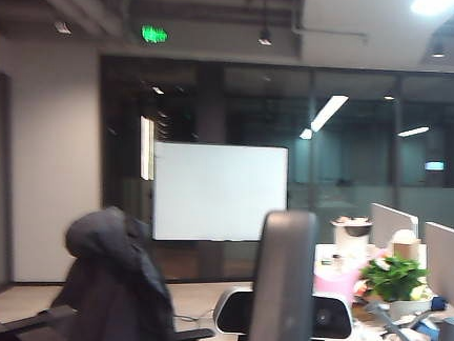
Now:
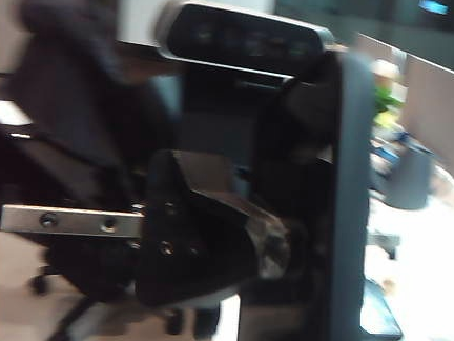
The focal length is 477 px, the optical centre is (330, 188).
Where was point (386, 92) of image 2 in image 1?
[413, 262]
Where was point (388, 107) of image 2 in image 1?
[419, 280]
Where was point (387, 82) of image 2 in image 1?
[412, 249]
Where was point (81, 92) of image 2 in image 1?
[124, 308]
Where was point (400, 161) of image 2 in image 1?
[441, 335]
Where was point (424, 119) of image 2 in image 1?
out of view
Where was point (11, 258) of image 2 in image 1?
out of view
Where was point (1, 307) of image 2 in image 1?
out of view
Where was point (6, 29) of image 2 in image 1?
[42, 241]
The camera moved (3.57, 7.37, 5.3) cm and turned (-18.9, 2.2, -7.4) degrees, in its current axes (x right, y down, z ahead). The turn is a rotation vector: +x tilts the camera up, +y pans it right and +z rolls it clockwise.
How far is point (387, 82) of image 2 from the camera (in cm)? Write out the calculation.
In image 1: (412, 249)
Lens distortion: small
With the camera's turn undone = (412, 249) rotated by (18.9, -2.2, 7.4) degrees = (396, 100)
Disparity in y = 100 − 82 = 18 px
Pixels from centre = 100 − 188 = -88 px
Depth = (focal length × move down − pixels from centre × move ahead) ÷ disparity = (477 × 7.37 − (-88) × 5.3) ÷ 18 = (3515.49 − (-466.4)) ÷ 18 = 3981.89 ÷ 18 = 221.2 cm
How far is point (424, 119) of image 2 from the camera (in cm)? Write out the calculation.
In image 1: out of view, so can't triangulate
Depth by eye ≈ 190.8 cm
